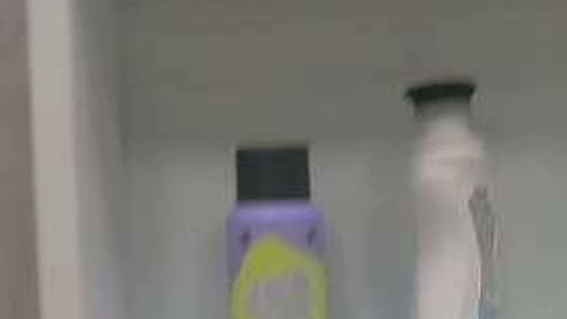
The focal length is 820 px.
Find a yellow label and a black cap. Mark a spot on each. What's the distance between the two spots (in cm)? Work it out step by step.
Yellow label: pixel (279, 293), depth ≈ 34.8 cm
Black cap: pixel (269, 173), depth ≈ 36.1 cm
Offset across the image ≈ 5.2 cm
Depth offset = 36.1 - 34.8 = 1.3 cm
Straight-line distance = √(offset across the image² + depth offset²) = √(5.2² + 1.3²) = 5.4 cm
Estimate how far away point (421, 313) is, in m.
0.361
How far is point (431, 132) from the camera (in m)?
0.369
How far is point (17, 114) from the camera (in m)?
0.407
